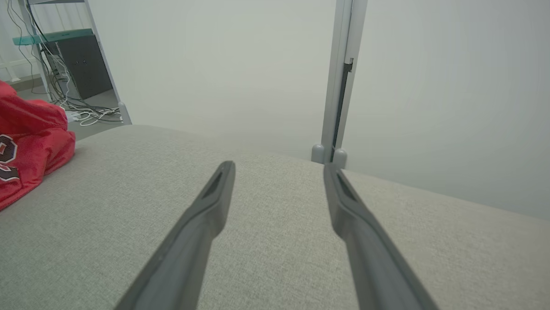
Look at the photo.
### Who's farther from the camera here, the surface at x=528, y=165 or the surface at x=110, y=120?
surface at x=110, y=120

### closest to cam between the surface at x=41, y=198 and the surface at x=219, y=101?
surface at x=41, y=198

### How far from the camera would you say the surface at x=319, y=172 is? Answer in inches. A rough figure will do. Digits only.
15

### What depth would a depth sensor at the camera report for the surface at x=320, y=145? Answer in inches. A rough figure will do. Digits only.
27

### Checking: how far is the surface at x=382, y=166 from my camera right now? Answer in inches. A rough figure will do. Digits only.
25

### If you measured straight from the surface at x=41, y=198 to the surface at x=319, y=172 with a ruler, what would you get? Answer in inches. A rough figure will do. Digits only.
17

